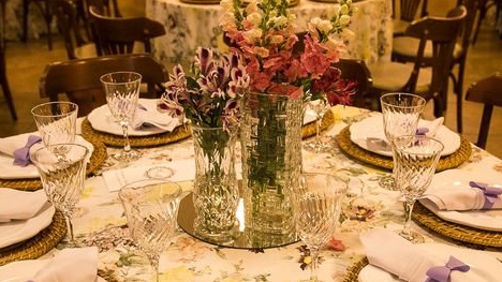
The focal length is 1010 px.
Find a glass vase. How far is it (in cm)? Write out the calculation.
Position in the image: (270, 164)
Edge pixels: (269, 243), (271, 94)
Size in pixels = √((271 − 269)² + (243 − 94)²) = 149 px
Physical size ≈ 25.6 cm
Depth = focal length × physical size / size in pixels = 1010 × 25.6 / 149 = 173.5 cm
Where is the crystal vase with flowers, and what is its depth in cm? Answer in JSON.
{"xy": [279, 94], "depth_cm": 167.4}
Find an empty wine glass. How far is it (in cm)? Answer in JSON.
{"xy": [315, 226], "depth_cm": 153.3}
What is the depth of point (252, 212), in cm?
178.2
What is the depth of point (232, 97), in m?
1.642
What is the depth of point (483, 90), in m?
2.321
